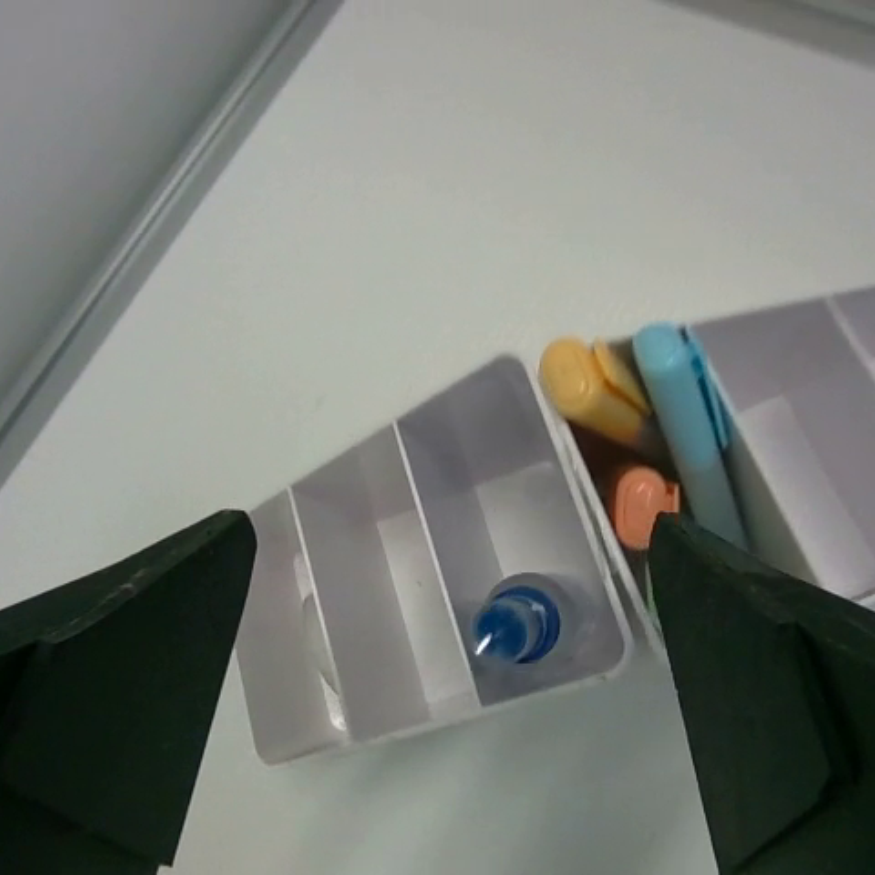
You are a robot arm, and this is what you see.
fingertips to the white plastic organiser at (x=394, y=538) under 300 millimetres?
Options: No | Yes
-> Yes
